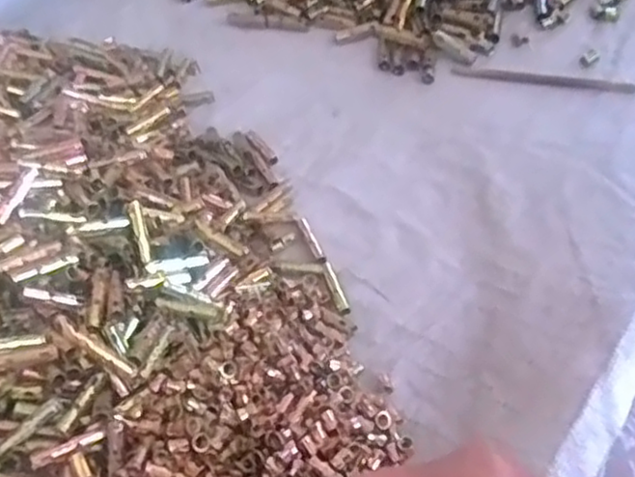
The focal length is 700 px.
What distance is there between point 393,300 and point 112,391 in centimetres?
17.7

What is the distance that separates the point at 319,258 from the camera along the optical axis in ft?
1.538

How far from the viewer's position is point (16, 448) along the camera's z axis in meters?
0.364

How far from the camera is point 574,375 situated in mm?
381

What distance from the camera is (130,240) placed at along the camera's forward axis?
0.438 m

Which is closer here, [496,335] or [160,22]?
[496,335]

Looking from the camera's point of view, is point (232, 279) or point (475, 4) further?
point (475, 4)

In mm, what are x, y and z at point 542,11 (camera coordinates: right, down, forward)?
(197, -198, 615)

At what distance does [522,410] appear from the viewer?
0.374m

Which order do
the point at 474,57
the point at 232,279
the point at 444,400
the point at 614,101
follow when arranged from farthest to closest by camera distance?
the point at 474,57 > the point at 614,101 > the point at 232,279 > the point at 444,400

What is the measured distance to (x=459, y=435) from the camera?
1.235 feet

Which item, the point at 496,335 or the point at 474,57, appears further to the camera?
the point at 474,57

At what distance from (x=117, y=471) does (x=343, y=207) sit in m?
0.237

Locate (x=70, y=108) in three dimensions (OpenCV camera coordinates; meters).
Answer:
(-0.174, -0.092, 0.502)

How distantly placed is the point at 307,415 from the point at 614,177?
268 millimetres

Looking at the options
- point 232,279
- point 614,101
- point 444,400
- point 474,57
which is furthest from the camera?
point 474,57

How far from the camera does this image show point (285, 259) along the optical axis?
473 mm

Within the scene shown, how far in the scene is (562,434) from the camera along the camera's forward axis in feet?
1.166

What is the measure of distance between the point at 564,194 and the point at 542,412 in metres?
0.170

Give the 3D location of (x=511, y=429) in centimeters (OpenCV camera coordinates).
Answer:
(10.3, 10.1, 36.7)

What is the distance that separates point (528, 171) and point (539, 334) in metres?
0.136

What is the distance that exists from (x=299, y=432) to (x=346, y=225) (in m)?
0.163

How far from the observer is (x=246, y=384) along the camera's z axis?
39.7 centimetres
